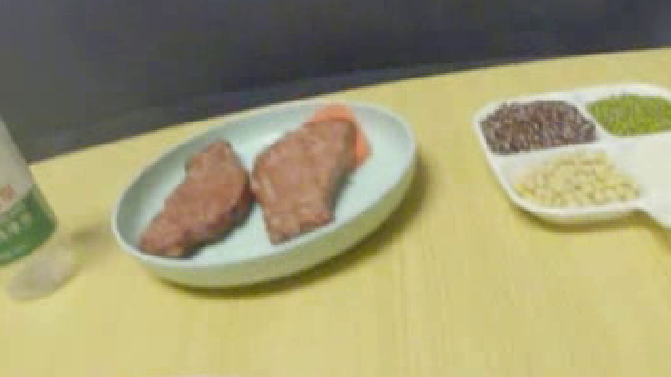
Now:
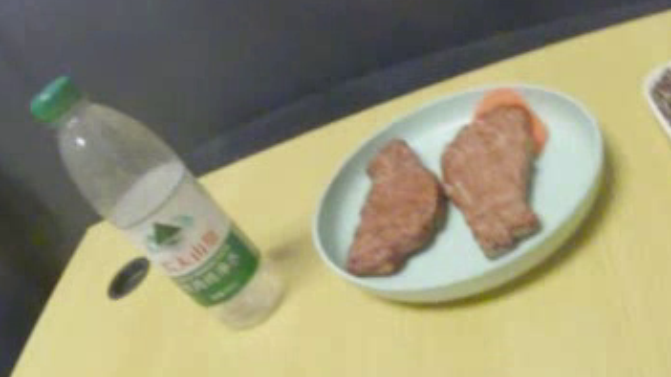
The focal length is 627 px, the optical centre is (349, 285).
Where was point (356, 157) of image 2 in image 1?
[177, 151]
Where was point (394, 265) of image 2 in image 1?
[184, 249]
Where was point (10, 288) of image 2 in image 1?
out of view
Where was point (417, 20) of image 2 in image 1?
[280, 40]
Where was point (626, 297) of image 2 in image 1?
[406, 301]
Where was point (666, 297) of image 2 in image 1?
[448, 304]
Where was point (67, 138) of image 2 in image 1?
out of view
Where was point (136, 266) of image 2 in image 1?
out of view
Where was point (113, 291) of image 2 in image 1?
out of view
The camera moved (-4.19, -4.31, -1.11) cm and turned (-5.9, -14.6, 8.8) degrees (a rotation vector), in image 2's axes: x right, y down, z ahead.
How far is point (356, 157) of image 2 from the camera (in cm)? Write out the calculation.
In image 1: (177, 151)
Lens distortion: too large to triangulate
Depth by eye ~ 51.2 cm
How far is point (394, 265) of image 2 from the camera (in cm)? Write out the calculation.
In image 1: (184, 249)
Lens distortion: small
Corrected for the turn = (184, 249) rotated by (5.9, 14.6, -8.8) degrees = (338, 199)
Parallax in y = 199 - 265 = -66 px
Pixels from centre = 199 - 285 = -86 px
Depth = (focal length * move down - pixels from centre * move ahead) / parallax = (627 * (-4.31) - (-86) * (-1.11)) / (-66) = (-2702.37 - 95.46) / (-66) = -2797.83 / (-66) = 42.4 cm
